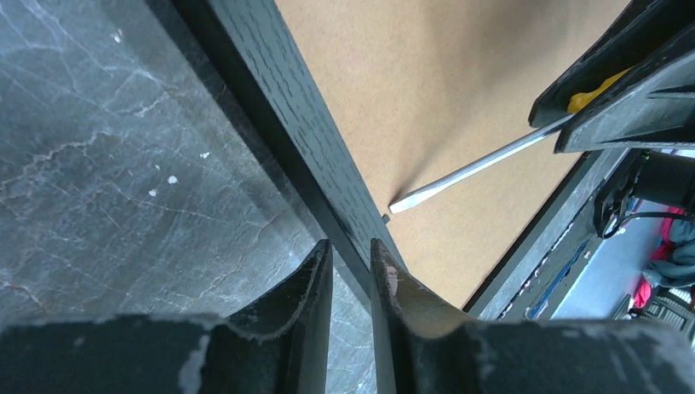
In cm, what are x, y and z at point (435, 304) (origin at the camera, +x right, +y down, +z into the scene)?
(2.0, 2.4, 8.1)

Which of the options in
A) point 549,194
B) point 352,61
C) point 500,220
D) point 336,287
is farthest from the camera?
point 549,194

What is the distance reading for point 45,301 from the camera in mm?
113

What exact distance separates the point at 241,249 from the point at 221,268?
10 millimetres

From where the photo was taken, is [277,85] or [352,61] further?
[352,61]

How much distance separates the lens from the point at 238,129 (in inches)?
5.29

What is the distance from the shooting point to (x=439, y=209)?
0.228 metres

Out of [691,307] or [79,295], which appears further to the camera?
[691,307]

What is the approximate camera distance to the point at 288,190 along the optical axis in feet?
0.511

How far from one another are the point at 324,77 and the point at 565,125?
10.1 cm

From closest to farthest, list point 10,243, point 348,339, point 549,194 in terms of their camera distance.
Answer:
1. point 10,243
2. point 348,339
3. point 549,194

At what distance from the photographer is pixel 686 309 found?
3.236m

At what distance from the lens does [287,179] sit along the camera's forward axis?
6.06 inches

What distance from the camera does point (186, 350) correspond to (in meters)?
0.033

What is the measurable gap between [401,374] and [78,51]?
0.375 ft

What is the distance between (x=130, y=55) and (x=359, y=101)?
86 mm

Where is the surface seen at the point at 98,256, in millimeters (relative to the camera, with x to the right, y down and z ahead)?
(-80, 19, 119)

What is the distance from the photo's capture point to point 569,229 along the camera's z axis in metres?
0.397

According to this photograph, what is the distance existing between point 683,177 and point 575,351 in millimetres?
534

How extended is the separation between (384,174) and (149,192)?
0.105 metres

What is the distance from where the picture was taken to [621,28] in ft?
0.497

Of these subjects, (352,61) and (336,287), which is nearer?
(352,61)

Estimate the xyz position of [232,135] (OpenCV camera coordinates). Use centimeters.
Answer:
(-4.1, -2.2, 13.4)
